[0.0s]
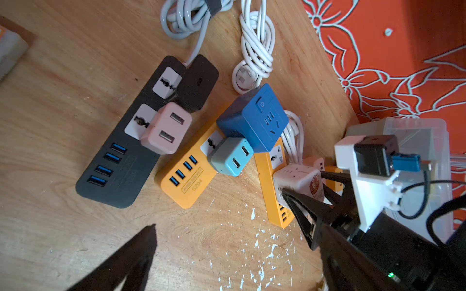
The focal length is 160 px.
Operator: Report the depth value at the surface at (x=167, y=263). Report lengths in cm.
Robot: 20.9 cm.
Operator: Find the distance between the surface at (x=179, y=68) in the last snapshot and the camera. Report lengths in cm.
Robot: 19.3 cm.
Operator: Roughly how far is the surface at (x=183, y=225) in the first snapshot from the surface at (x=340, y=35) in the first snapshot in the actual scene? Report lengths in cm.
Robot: 56.8 cm.
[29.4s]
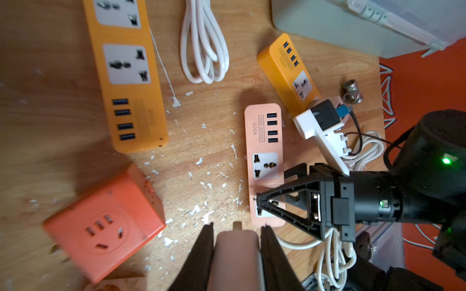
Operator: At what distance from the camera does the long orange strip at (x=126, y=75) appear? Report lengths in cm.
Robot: 15.3 cm.
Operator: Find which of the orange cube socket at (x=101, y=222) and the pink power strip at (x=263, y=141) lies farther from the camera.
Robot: The pink power strip.
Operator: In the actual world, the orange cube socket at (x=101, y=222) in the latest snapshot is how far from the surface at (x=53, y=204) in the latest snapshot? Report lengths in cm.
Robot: 7.4 cm.
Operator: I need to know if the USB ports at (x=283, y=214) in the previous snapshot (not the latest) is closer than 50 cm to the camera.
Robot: Yes.
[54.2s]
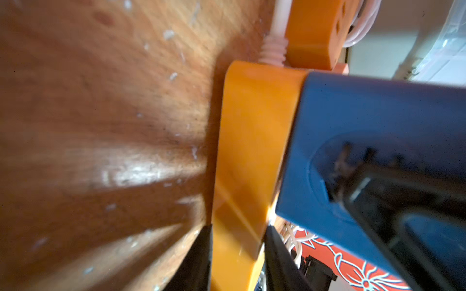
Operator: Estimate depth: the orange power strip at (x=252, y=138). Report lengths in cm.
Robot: 7.2 cm.
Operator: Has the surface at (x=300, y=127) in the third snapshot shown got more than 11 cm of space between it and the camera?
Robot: No.
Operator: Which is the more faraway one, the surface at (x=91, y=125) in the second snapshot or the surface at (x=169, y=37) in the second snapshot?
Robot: The surface at (x=169, y=37) in the second snapshot.
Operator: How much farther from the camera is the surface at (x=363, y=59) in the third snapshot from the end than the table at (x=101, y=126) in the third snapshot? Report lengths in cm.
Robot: 42.7 cm.
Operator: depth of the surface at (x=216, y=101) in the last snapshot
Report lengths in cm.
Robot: 7.9 cm.
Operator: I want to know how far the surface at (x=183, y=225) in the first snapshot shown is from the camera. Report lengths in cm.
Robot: 22.3 cm.
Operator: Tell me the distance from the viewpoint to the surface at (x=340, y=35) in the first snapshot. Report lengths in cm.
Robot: 44.7 cm.
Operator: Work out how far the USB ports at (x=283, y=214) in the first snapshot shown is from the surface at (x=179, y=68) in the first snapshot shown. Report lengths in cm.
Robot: 27.3 cm.
